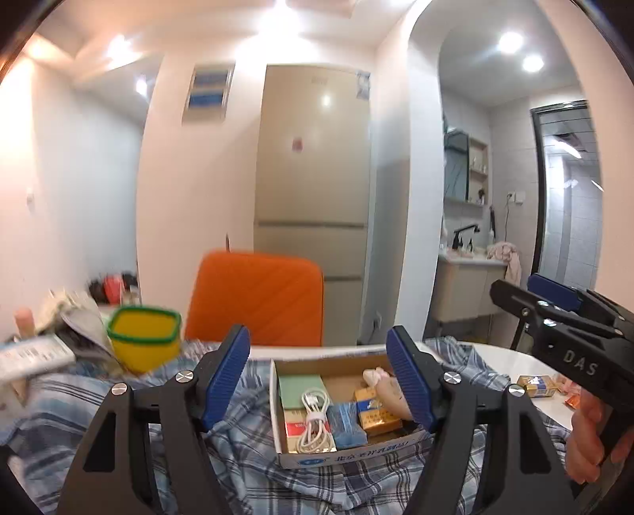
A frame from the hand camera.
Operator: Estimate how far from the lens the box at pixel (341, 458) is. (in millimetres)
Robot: 210 millimetres
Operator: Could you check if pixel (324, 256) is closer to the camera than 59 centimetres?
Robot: No
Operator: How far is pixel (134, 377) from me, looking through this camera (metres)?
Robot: 0.292 metres
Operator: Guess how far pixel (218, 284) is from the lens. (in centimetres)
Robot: 58.0 centimetres
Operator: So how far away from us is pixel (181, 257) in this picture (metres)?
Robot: 1.464 metres
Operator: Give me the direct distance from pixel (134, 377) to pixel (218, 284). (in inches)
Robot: 12.8 inches
